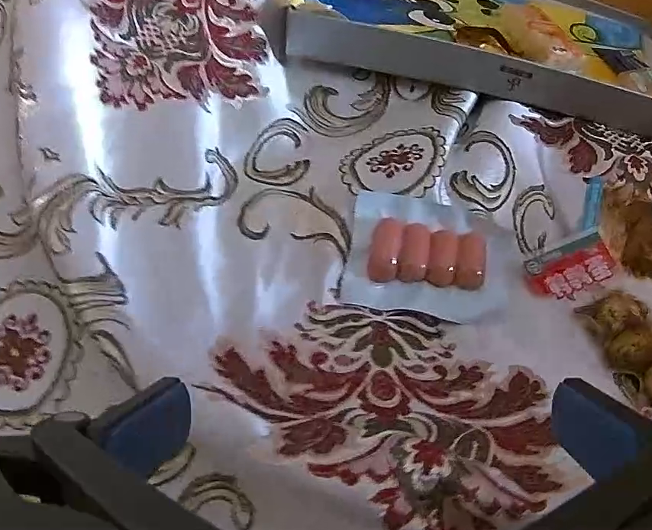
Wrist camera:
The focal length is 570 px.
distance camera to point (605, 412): 104 millimeters
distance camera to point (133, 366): 200 millimeters
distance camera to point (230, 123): 363 millimeters
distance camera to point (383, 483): 181 millimeters
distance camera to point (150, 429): 112 millimeters
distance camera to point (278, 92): 389 millimeters
